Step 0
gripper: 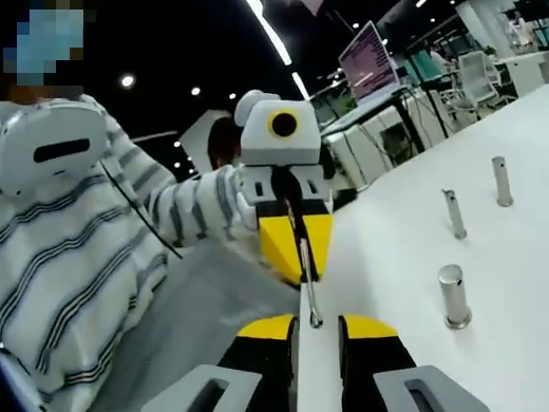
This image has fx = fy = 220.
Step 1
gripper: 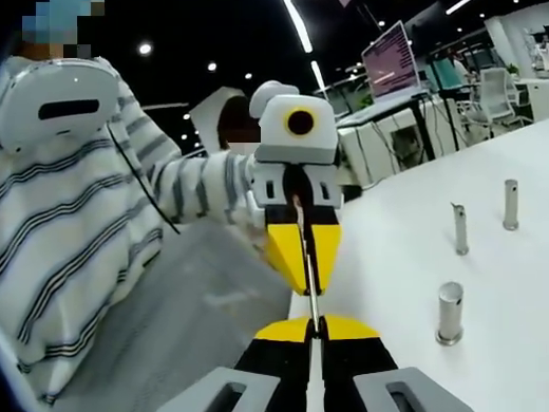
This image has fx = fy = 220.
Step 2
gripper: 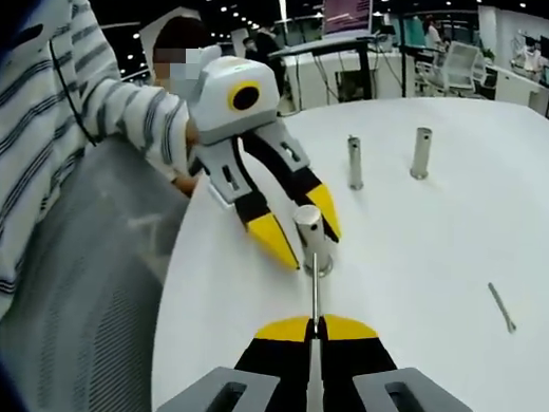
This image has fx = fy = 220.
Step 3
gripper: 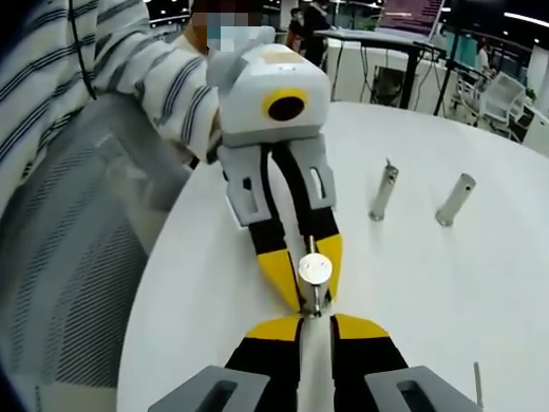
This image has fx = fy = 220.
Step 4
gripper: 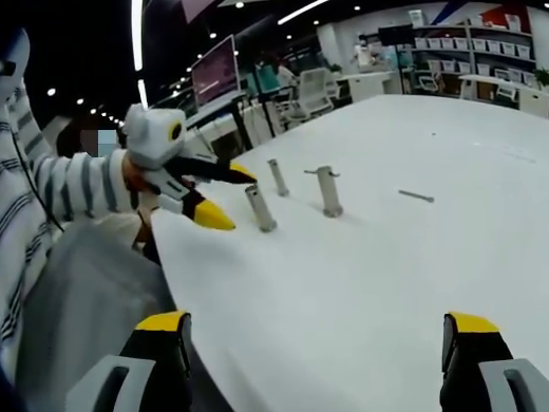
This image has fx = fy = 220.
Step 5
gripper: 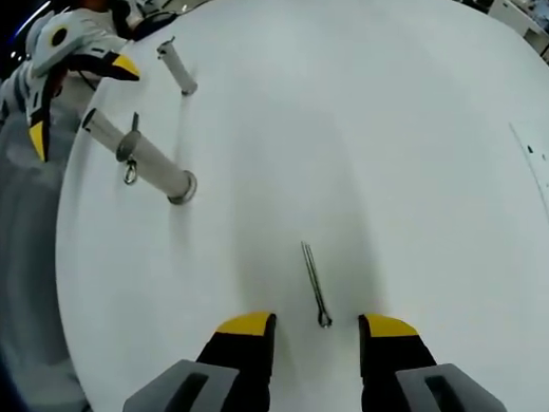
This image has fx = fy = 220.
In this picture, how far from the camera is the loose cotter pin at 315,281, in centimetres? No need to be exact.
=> About 12cm.
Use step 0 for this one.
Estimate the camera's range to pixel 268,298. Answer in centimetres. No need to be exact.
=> About 30cm.
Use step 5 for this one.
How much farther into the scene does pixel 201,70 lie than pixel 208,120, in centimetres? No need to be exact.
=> About 3cm.
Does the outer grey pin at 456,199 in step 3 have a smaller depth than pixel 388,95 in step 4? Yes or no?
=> Yes.
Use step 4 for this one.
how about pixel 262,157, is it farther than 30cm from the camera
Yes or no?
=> Yes.
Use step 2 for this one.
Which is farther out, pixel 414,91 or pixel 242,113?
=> Pixel 414,91.
